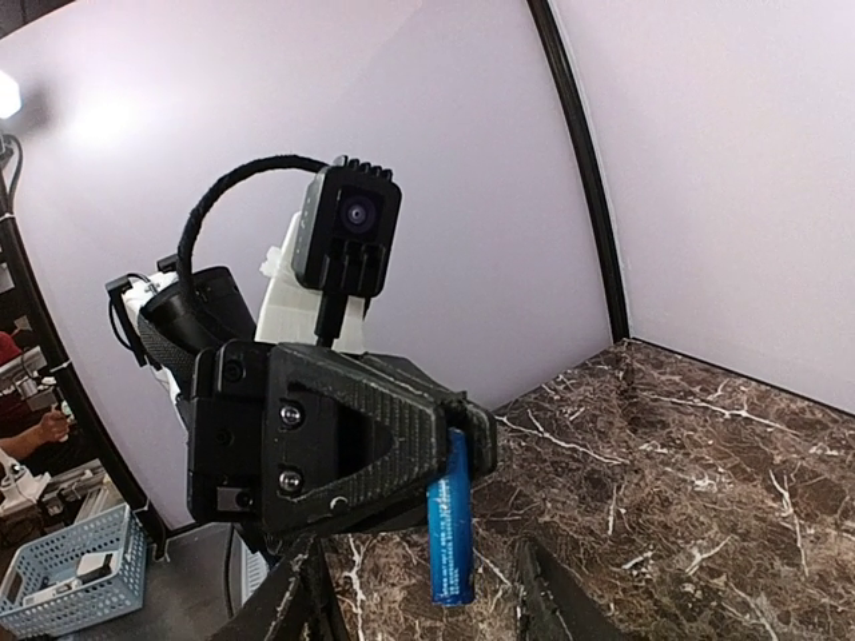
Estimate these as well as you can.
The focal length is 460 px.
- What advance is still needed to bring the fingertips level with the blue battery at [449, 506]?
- 0.4 in.
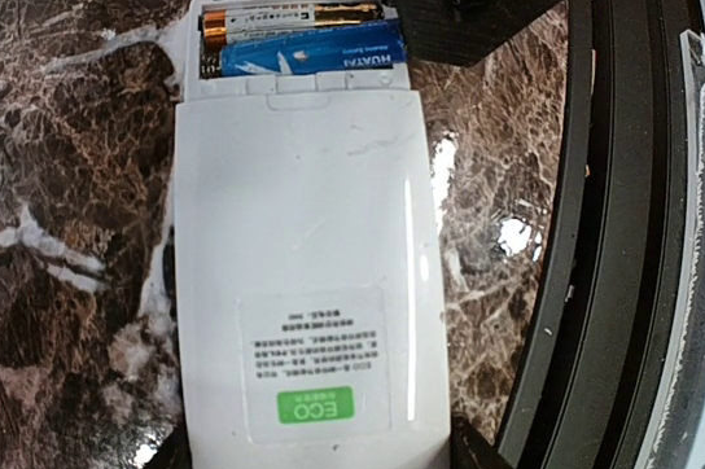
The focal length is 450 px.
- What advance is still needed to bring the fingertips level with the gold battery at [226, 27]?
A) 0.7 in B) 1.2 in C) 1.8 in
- C)
